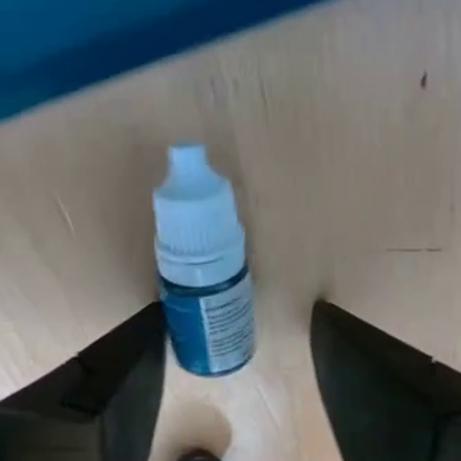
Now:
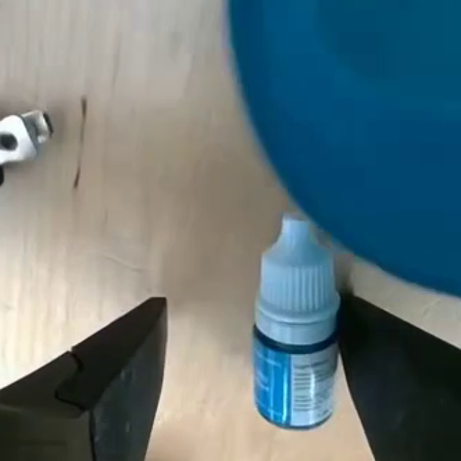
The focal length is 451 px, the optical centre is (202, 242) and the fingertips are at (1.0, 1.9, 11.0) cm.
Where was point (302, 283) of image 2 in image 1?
[204, 219]
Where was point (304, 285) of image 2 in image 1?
[207, 220]
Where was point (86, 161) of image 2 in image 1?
out of view
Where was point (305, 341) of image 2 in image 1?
[214, 280]
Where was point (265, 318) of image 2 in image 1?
[169, 263]
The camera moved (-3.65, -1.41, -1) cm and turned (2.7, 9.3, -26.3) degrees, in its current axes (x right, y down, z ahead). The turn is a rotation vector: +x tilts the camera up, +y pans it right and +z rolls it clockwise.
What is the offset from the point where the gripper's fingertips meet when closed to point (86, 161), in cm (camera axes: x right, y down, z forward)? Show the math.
Same point in image 1: out of view, so can't triangulate
Estimated depth ≈ 9.7 cm
Right of the camera = (x − centre x) × depth / focal length = (86 − 202) × 9.7 / 451 = -2.5 cm
Down from the camera = (y − centre y) × depth / focal length = (161 − 242) × 9.7 / 451 = -1.7 cm
From the fingertips = (right, down, depth) − fingertips = (-2.5, -1.7, 9.7) − (1.0, 1.9, 11.0) = (-3.5, -3.6, -1.3) cm
Would closing now pinch that exact spot? no
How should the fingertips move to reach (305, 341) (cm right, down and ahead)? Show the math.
Same point in image 1: (214, 280)
Lens distortion: small
Corrected for the turn = (214, 280) rotated by (-2.7, -9.3, 26.3) degrees = (119, 286)
Disparity in x = 119 − 305 = -186 px
Pixels from centre = 119 − 202 = -83 px
Depth = (focal length × move right − pixels from centre × move ahead) / disparity = (451 × (-3.65) − (-83) × (-1)) / (-186) = (-1646.15 − 83) / (-186) = -1729.15 / (-186) = 9.3 cm
Right of the camera = (x − centre x) × depth / focal length = (305 − 202) × 9.3 / 451 = 2.1 cm
Down from the camera = (y − centre y) × depth / focal length = (341 − 242) × 9.3 / 451 = 2.0 cm
From the fingertips = (right, down, depth) − fingertips = (2.1, 2.0, 9.3) − (1.0, 1.9, 11.0) = (1.1, 0.1, -1.7) cm
Would closing now pinch that exact spot? yes
